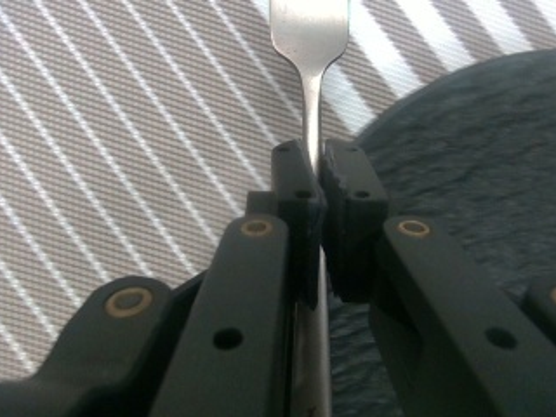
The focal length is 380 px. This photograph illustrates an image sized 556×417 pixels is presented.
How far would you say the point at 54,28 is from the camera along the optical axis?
13.8 cm

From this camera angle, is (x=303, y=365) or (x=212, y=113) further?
(x=212, y=113)

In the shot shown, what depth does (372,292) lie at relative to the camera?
0.09m

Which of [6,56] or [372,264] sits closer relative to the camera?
[372,264]

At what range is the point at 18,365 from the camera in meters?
0.13

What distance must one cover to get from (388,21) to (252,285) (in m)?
0.12

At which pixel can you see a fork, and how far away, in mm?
(308, 33), 110 mm

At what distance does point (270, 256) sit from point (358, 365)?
0.226ft

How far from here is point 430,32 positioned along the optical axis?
14.2 centimetres

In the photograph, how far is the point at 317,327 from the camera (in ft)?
0.30

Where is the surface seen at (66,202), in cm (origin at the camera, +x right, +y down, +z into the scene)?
(-7.5, -0.2, 13.5)

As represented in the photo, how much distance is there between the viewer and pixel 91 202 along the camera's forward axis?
135mm

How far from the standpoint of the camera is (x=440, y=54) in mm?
141

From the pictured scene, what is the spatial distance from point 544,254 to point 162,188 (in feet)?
0.45

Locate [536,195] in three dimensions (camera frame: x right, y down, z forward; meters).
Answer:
(0.090, -0.005, 0.128)

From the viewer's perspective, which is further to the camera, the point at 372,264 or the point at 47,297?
the point at 47,297

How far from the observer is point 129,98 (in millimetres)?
137

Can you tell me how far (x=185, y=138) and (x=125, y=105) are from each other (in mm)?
24
